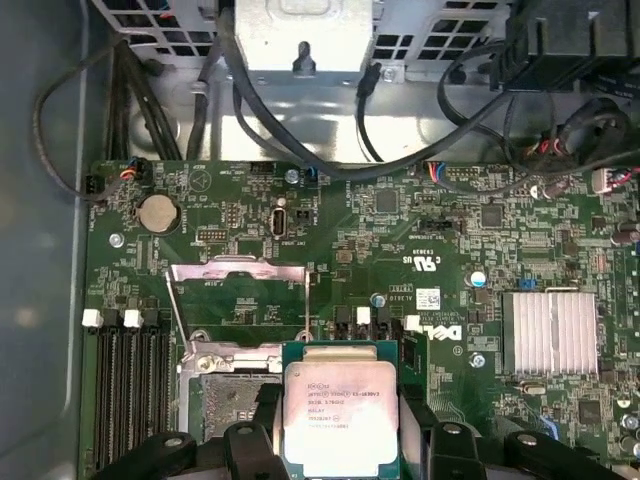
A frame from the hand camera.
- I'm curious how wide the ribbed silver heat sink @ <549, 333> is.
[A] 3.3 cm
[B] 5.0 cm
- [B]
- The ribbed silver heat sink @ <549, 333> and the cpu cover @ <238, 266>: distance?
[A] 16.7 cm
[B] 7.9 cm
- [A]
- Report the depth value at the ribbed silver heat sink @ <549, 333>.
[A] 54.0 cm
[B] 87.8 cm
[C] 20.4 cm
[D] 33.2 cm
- [C]
